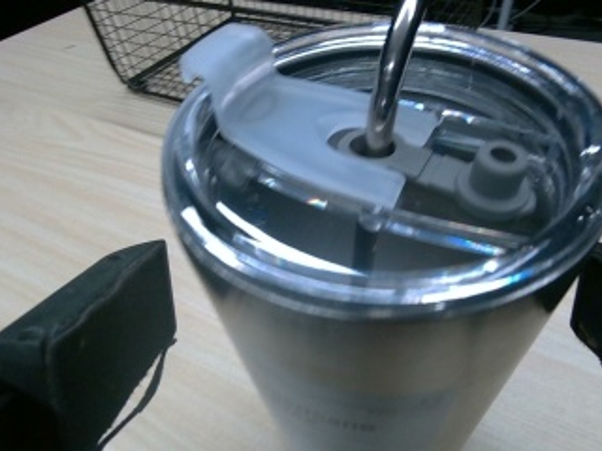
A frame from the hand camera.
1. How far from the camera would you say the spot at pixel (15, 264) is? [cm]
29.3
2. does the spot at pixel (601, 378) sit closer to the lens than the spot at pixel (89, 36) does
(Y/N)
Y.
3. Tell me how far into the scene the spot at pixel (300, 339) sits, measured from the camera. [cm]
7.4
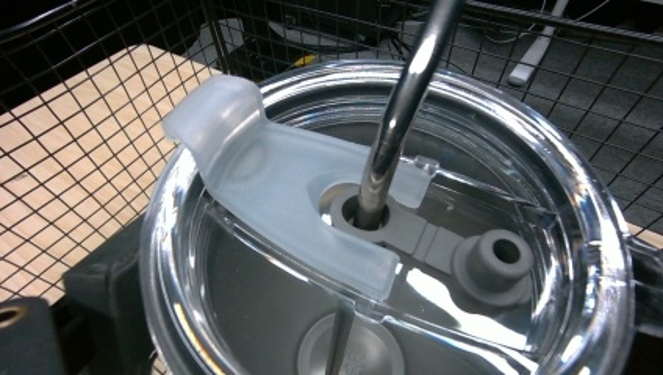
4. How far from the camera would you say the spot at pixel (149, 58) is? [cm]
43.0
5. does the spot at pixel (619, 25) sit closer to the lens than the spot at pixel (599, 130) does
(Y/N)
N.
6. Tell me how far into the scene the spot at pixel (544, 63) sits, measured from the camera. [cm]
141.2
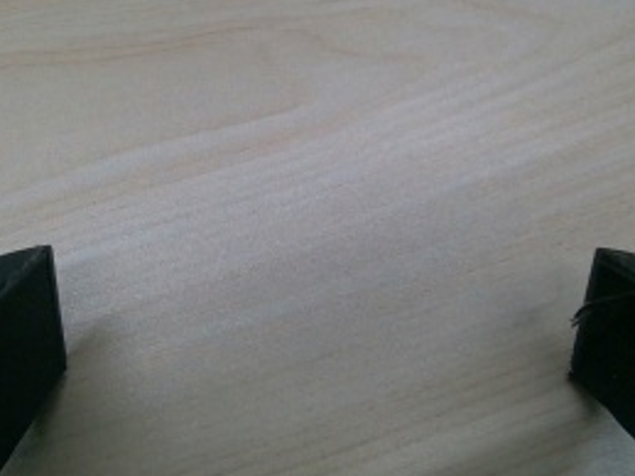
7. How far from the camera would you say the spot at pixel (6, 160) is? [cm]
11.6
8. Tell me how far into the scene the spot at pixel (163, 165) sits, measured from the camera. [cm]
11.8
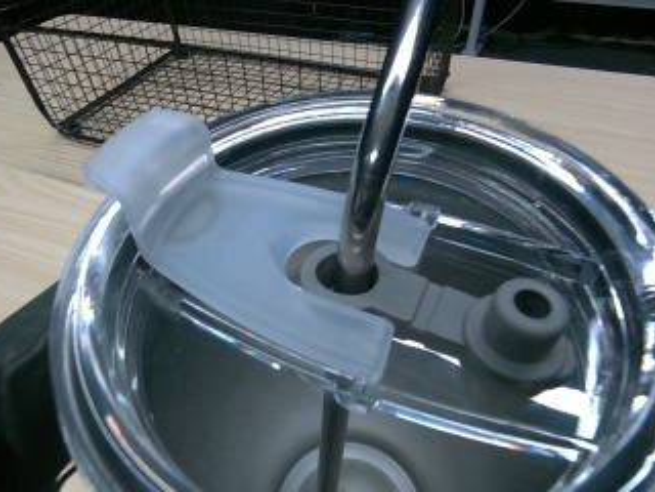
9. How far from the camera would you say the spot at pixel (617, 167) is? [cm]
34.0
10. Tell me how far into the scene the spot at pixel (649, 74) sits, measured from the camera. [cm]
167.7
